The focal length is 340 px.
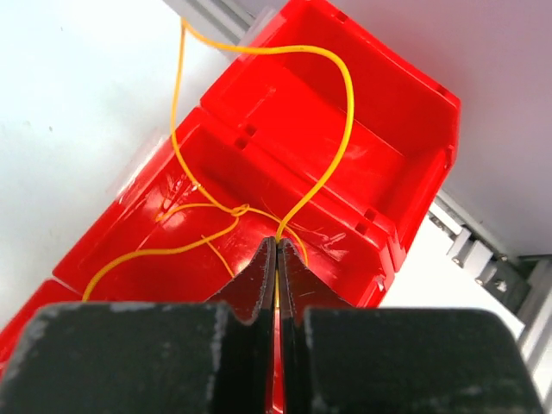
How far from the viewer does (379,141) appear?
30.8 centimetres

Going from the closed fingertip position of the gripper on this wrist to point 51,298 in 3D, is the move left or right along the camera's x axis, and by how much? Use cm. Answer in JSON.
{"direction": "left", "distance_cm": 11.1}

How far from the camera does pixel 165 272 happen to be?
0.24 metres

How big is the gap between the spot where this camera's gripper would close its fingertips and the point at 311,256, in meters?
0.13

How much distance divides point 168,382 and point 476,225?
0.40 metres

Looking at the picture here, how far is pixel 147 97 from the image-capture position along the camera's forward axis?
274mm

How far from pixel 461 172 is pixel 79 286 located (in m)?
0.33

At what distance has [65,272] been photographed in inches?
6.55

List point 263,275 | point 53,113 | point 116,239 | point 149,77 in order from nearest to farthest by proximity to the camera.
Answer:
point 263,275
point 116,239
point 53,113
point 149,77

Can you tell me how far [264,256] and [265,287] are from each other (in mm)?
29

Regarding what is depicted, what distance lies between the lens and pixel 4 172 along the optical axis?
240 millimetres

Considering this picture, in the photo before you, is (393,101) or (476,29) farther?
(393,101)

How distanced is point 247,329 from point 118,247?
0.18 m

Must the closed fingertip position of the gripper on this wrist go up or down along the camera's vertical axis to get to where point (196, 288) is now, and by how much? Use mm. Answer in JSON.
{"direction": "down", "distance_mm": 41}

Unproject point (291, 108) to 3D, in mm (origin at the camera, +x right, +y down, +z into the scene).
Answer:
(10, -89, 296)

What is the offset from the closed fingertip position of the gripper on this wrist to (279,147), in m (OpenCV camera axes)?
(0.001, -0.054, 0.055)

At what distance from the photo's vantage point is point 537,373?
0.29m

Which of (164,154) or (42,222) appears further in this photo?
(42,222)

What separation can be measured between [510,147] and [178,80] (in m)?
0.28

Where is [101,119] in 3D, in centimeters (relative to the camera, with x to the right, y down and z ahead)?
(-14.0, -7.0, 26.2)

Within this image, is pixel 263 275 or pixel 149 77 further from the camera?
pixel 149 77

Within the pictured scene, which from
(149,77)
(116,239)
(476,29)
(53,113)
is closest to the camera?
(116,239)

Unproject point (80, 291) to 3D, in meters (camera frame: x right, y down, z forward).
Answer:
(-0.100, 0.041, 0.167)

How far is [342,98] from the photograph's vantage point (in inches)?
11.53

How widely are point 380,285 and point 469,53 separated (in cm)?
17.9

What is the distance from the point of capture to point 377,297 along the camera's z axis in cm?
23.7

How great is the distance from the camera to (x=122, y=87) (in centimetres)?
27.2
